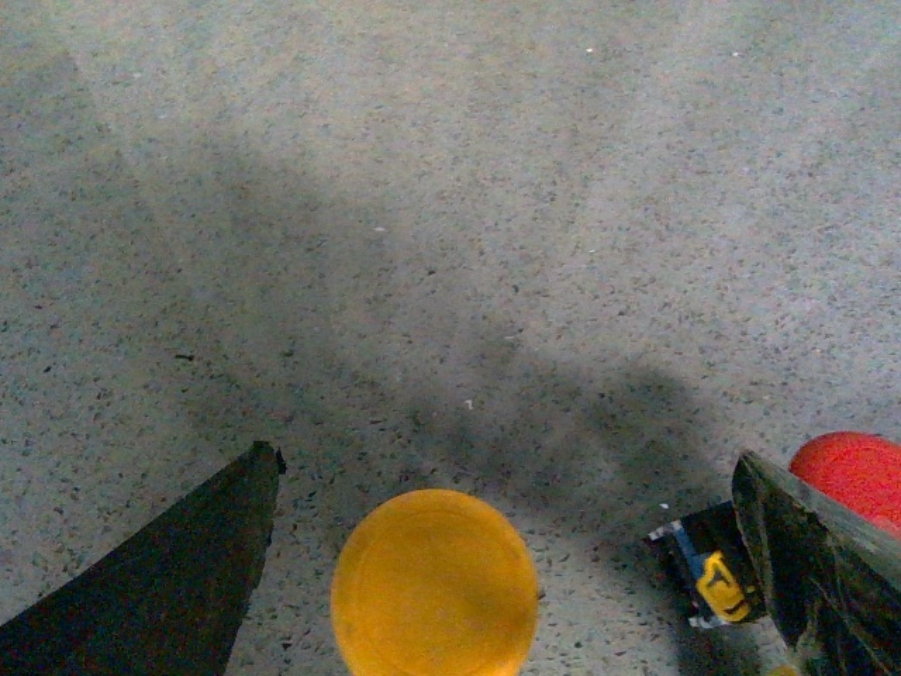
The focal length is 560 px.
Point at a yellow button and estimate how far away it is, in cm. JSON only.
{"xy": [434, 583], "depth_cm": 9.8}
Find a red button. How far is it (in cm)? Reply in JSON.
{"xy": [852, 478], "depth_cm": 11.7}
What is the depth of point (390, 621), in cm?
9.4
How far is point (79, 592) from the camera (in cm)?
6.5
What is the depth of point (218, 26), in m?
0.311
